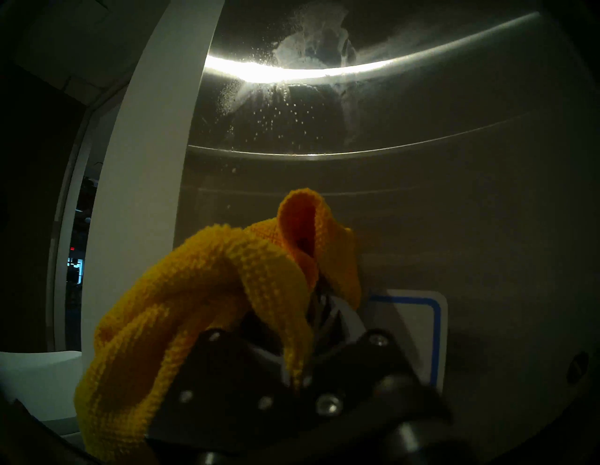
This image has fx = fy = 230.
Operator: Check: the point at x=133, y=146 nearer than 12 centimetres to camera?
Robot: no
Operator: Estimate how far the point at x=386, y=321 lies from the point at x=481, y=327 in the physical scene. No need to be exact. Say it as you would aloud.
Robot: four centimetres
Operator: What's the z-distance of the point at x=481, y=327 from the camera? No need to be exact. Say it as you would aloud.
Robot: eight centimetres
Operator: Could you estimate how far the point at x=497, y=313 is from the camera? No need to be exact. Say it as you would aloud.
Robot: eight centimetres
Operator: Estimate the extra distance from the camera to the point at x=145, y=247 compared with the point at x=379, y=199. No need to be exact. Say it as you would aloud.
Robot: thirteen centimetres
Operator: Please give distance of the point at x=497, y=313 from the point at x=145, y=247. No need to be exact. Say it as you would aloud.
Robot: twenty-nine centimetres
